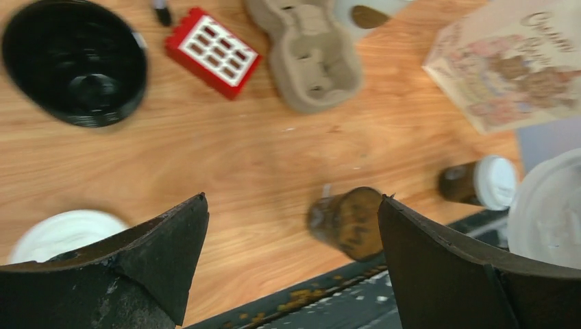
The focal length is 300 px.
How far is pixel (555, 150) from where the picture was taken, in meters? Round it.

approximately 0.67 metres

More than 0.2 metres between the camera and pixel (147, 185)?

yes

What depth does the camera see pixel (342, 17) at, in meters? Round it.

approximately 0.41 metres

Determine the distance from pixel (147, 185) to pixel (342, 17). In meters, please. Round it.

approximately 0.33 metres

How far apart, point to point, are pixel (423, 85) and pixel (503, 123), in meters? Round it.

approximately 0.18 metres

